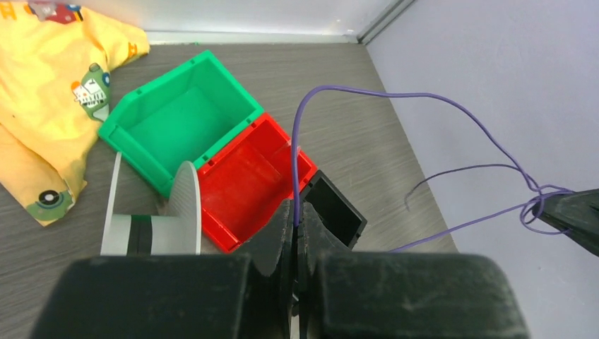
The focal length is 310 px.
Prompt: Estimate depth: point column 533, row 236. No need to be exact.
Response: 63 centimetres

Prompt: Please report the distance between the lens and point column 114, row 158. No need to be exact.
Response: 41 centimetres

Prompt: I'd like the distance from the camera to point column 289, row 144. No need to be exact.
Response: 46 centimetres

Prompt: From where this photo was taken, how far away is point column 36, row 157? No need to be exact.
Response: 34 centimetres

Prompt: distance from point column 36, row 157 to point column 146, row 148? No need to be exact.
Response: 12 centimetres

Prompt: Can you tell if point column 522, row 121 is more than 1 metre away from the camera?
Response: No

